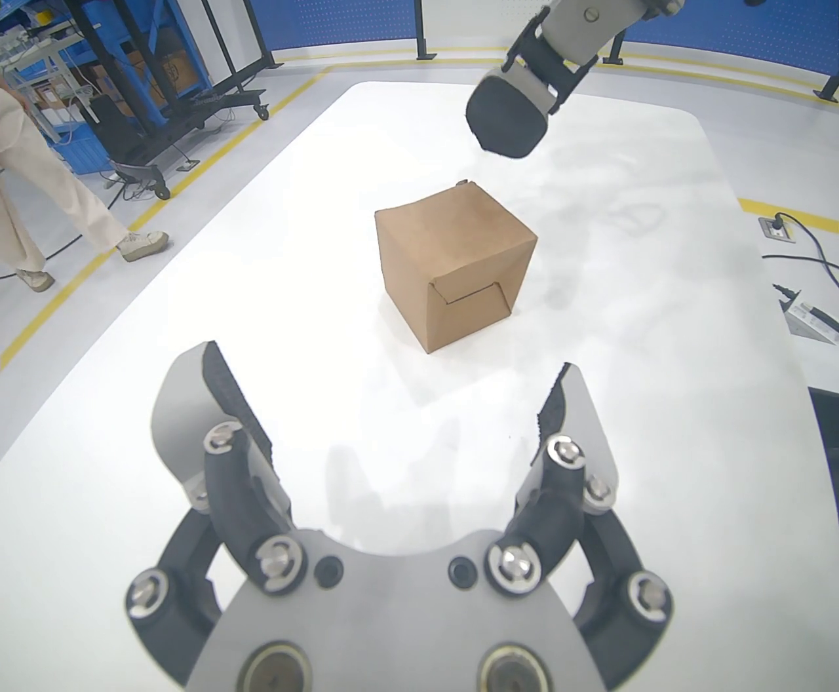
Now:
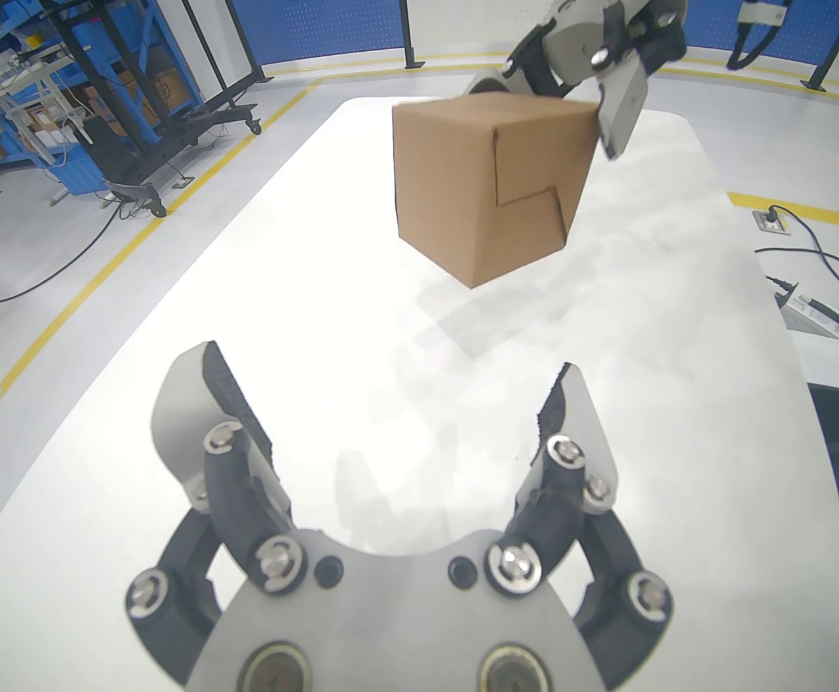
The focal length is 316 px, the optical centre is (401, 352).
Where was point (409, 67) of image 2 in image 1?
[420, 58]
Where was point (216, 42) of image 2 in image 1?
[227, 25]
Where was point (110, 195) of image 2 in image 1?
[114, 175]
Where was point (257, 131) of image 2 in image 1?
[264, 116]
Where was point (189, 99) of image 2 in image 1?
[198, 82]
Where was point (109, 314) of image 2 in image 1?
[109, 294]
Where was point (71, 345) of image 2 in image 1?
[70, 324]
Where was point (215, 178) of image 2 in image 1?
[221, 162]
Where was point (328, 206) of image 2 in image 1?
[332, 186]
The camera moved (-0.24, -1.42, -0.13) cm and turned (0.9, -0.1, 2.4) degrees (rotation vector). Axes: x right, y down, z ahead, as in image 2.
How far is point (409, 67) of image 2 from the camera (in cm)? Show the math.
Match in image 1: (420, 58)
Lens distortion: too large to triangulate
Depth by eye ≈ 253.3 cm
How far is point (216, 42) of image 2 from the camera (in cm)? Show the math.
Match in image 1: (227, 25)
Lens distortion: too large to triangulate
Depth by eye ≈ 245.4 cm
